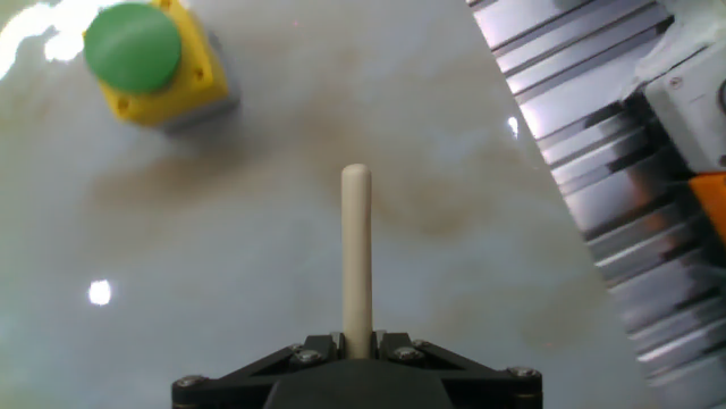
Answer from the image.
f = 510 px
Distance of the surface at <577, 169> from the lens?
That's 15.9 in.
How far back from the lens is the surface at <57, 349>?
The depth is 16.1 in.
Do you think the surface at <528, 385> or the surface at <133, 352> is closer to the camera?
That would be the surface at <528, 385>.
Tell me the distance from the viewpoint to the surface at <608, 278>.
It's roughly 15.9 in from the lens.
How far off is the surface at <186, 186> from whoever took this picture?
The surface at <186, 186> sits about 16.1 in away.
